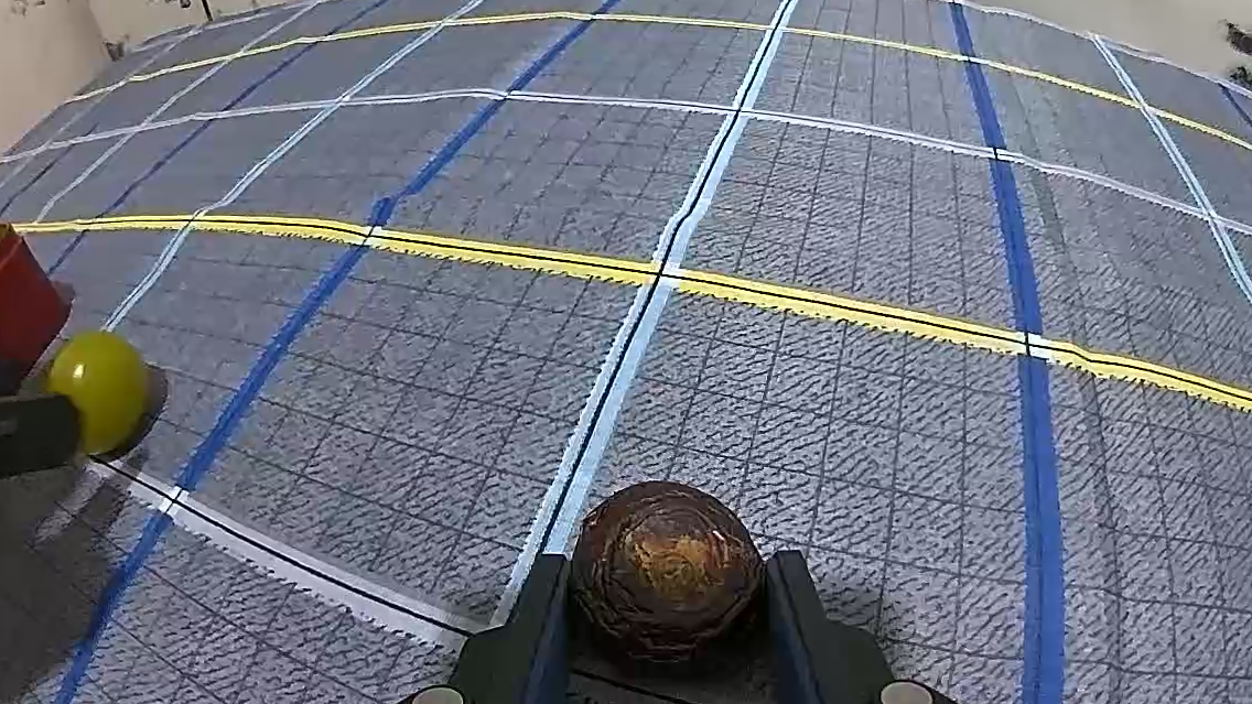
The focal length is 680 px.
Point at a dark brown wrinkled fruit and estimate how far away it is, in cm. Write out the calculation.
Location: (668, 565)
Edge pixels: (589, 625), (733, 514)
Apparent span = √((733 - 589)² + (625 - 514)²) = 182 px
True span ≈ 3.1 cm
Distance from the camera = focal length × true span / apparent span = 680 × 3.1 / 182 = 11.6 cm
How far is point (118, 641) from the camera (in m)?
0.118
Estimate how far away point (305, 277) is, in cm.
20.0
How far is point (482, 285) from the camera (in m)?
0.190
